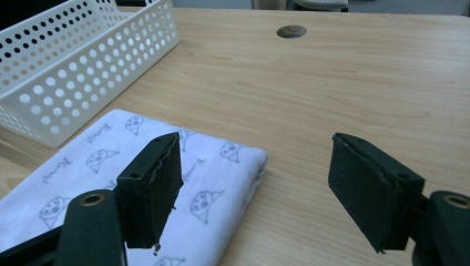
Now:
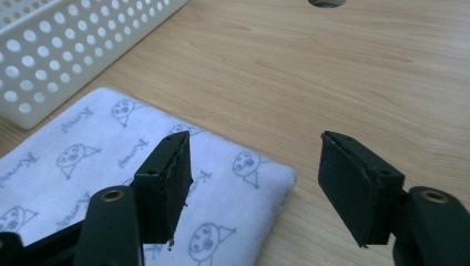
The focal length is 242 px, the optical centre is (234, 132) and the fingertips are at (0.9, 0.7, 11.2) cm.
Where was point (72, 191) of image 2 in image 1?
[100, 180]
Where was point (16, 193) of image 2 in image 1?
[57, 186]
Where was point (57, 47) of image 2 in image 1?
[70, 88]
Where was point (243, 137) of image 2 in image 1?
[229, 137]
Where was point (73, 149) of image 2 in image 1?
[98, 153]
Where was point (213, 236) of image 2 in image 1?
[208, 199]
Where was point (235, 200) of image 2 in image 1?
[223, 172]
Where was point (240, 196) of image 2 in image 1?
[226, 169]
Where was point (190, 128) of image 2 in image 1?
[186, 131]
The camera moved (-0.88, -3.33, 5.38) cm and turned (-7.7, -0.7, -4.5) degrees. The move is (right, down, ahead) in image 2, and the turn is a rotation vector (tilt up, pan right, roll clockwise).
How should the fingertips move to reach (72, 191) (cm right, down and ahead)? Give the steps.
In image 1: (100, 180)
Lens distortion: small
Corrected for the turn = (100, 180) rotated by (7.7, 0.7, 4.5) degrees = (104, 136)
Parallax in y = 136 - 191 = -55 px
Pixels from centre = 136 - 132 = 4 px
Depth = (focal length * move down - pixels from centre * move ahead) / parallax = (242 * (-3.33) - 4 * 5.38) / (-55) = (-805.86 - 21.52) / (-55) = -827.38 / (-55) = 15.0 cm
Right of the camera = (x - centre x) * depth / focal length = (72 - 234) * 15.0 / 242 = -10.0 cm
Down from the camera = (y - centre y) * depth / focal length = (191 - 132) * 15.0 / 242 = 3.7 cm
Offset = (right, down, depth) - fingertips = (-10.0, 3.7, 15.0) - (0.9, 0.7, 11.2) = (-10.9, 3.0, 3.8) cm
If I closed now, would that point be between the fingertips? no
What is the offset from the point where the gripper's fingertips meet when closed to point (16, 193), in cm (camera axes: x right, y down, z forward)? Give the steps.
In image 1: (57, 186)
Lens distortion: small
Corrected for the turn = (57, 186) rotated by (7.7, 0.7, 4.5) degrees = (62, 139)
Parallax in y = 139 - 193 = -54 px
Pixels from centre = 139 - 132 = 7 px
Depth = (focal length * move down - pixels from centre * move ahead) / parallax = (242 * (-3.33) - 7 * 5.38) / (-54) = (-805.86 - 37.66) / (-54) = -843.52 / (-54) = 15.6 cm
Right of the camera ~ -14.2 cm
Down from the camera ~ 4.0 cm
Offset = (right, down, depth) - fingertips = (-14.2, 4.0, 15.6) - (0.9, 0.7, 11.2) = (-15.1, 3.3, 4.4) cm
If I closed now, would that point be between the fingertips? no
